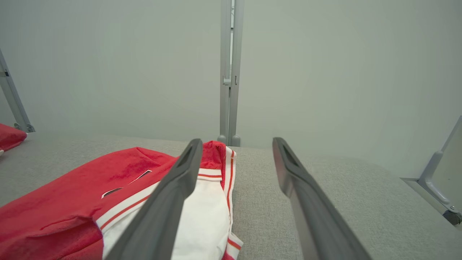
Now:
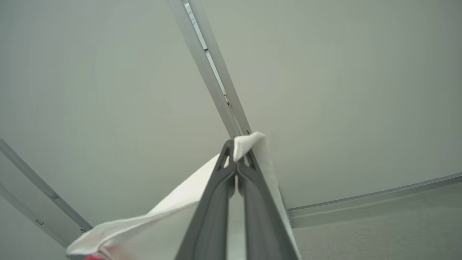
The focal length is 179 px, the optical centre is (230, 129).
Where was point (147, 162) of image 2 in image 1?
[135, 72]
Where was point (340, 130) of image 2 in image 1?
[307, 99]
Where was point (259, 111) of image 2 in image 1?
[255, 59]
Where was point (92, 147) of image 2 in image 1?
[84, 37]
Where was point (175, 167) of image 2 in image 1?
[160, 87]
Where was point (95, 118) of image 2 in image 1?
[104, 8]
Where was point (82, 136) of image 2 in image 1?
[79, 22]
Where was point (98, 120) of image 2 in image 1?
[106, 10]
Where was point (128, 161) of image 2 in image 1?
[116, 65]
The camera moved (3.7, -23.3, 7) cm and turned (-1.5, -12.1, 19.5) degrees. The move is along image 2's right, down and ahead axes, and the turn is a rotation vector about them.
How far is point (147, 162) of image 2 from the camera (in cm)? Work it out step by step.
Match in image 1: (135, 72)
Lens distortion: small
Without the rotation = (135, 72) rotated by (1.5, 12.1, -19.5) degrees = (165, 98)
Parallax in y = 98 - 162 = -64 px
Pixels from centre = 98 - 129 = -31 px
Depth = (focal length * move down - pixels from centre * move ahead) / parallax = (179 * (-23.3) - (-31) * 7) / (-64) = (-4170.7 - (-217)) / (-64) = -3953.7 / (-64) = 61.8 cm
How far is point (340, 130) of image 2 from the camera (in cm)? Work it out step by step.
Match in image 1: (307, 99)
Lens distortion: small
Without the rotation = (307, 99) rotated by (1.5, 12.1, -19.5) degrees = (339, 56)
Parallax in y = 56 - 130 = -74 px
Pixels from centre = 56 - 129 = -73 px
Depth = (focal length * move down - pixels from centre * move ahead) / parallax = (179 * (-23.3) - (-73) * 7) / (-74) = (-4170.7 - (-511)) / (-74) = -3659.7 / (-74) = 49.5 cm
